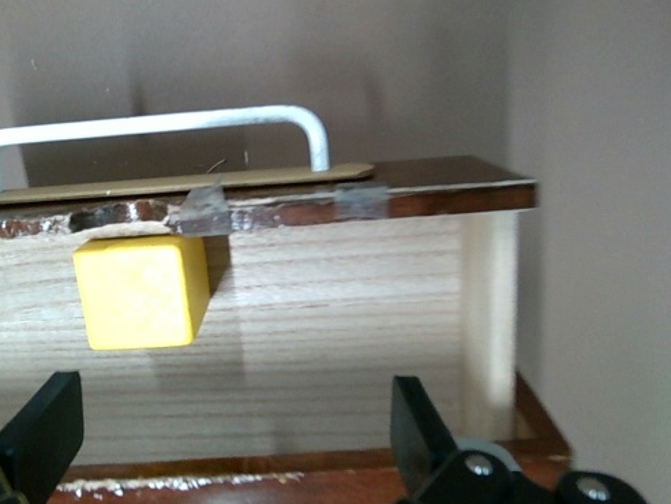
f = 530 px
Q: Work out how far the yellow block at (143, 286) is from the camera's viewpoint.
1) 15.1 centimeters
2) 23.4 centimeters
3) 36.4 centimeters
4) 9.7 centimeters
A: 2
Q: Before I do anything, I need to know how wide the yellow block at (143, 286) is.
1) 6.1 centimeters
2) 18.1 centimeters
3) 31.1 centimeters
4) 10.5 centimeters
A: 1
